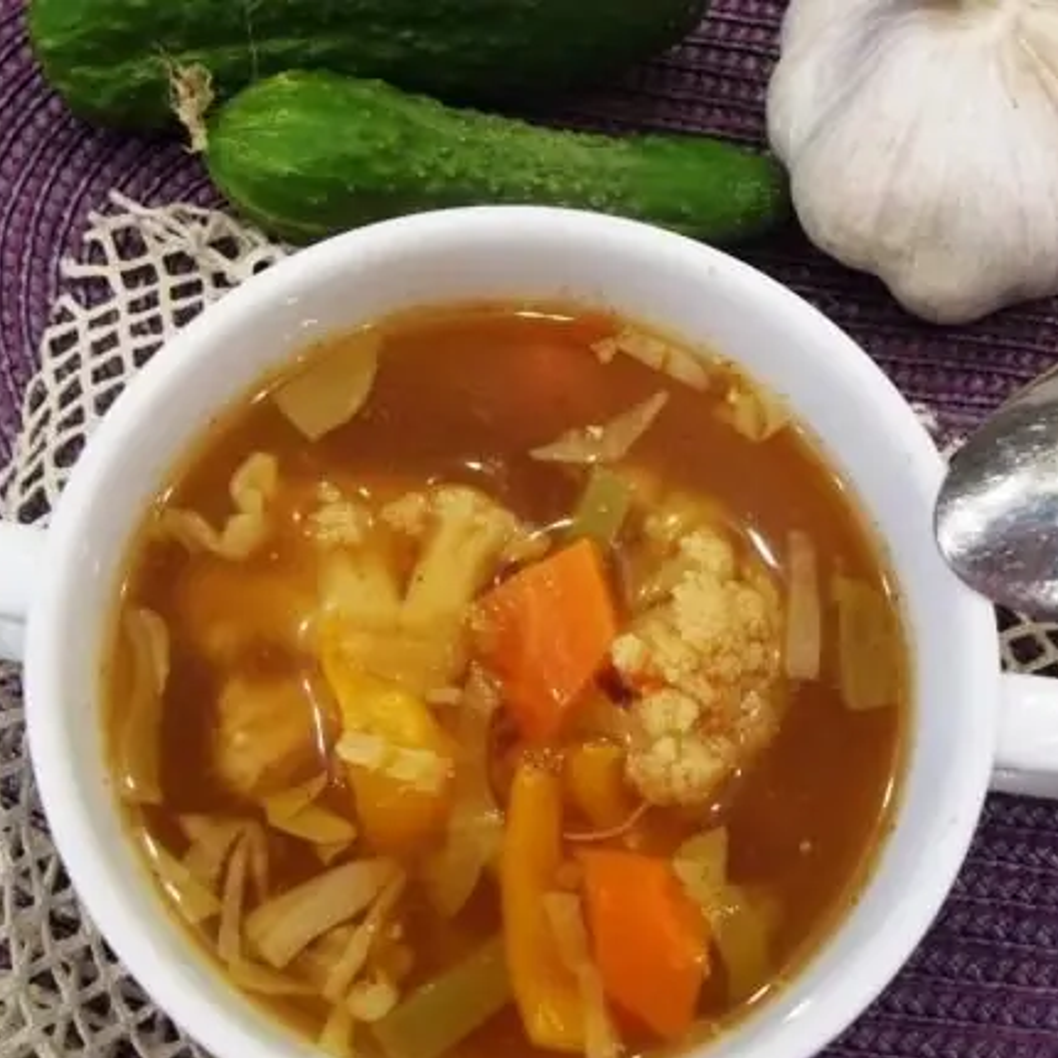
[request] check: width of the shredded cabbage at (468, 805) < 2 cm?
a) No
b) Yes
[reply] b
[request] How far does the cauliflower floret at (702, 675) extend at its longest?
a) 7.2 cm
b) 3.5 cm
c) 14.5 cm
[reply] b
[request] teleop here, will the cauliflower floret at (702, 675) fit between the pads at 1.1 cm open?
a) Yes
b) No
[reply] b
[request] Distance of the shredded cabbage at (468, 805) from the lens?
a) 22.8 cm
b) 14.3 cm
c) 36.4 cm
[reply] c
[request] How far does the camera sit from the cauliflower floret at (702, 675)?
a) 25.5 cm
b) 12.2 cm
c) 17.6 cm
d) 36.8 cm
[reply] d
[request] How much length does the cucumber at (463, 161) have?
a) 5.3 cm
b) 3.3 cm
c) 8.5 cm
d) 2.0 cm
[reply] c
